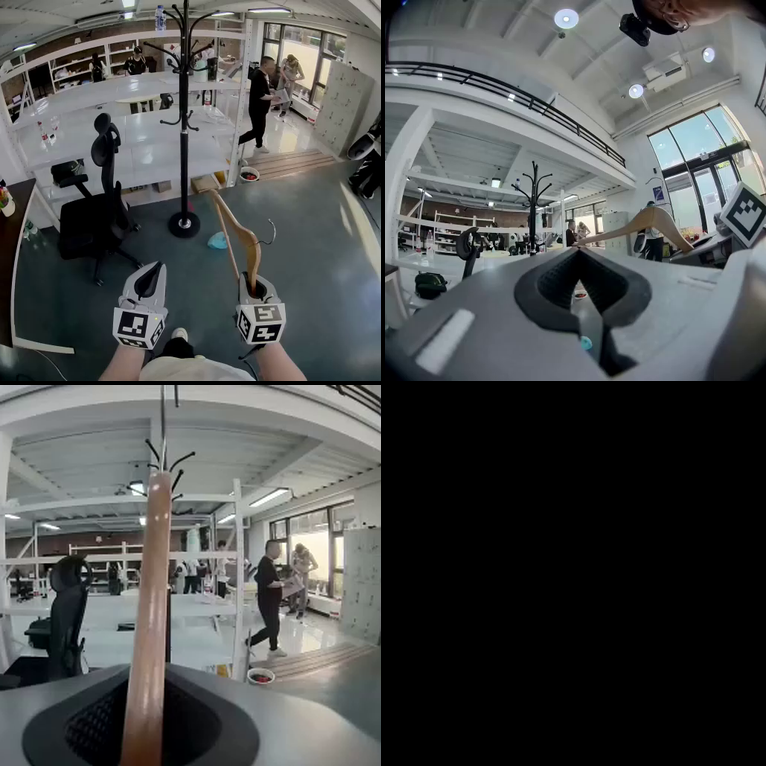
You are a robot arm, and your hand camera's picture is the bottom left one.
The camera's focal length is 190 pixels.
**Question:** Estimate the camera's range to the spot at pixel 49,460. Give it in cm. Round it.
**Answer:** About 200 cm.

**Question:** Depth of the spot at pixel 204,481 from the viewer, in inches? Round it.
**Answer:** About 135 in.

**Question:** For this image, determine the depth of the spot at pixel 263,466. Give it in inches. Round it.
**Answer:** About 115 in.

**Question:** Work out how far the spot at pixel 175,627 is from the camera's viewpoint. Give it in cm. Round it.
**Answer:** About 210 cm.

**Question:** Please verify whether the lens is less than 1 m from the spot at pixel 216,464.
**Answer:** No.

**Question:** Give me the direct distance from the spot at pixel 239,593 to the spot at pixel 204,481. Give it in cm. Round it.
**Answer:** About 270 cm.

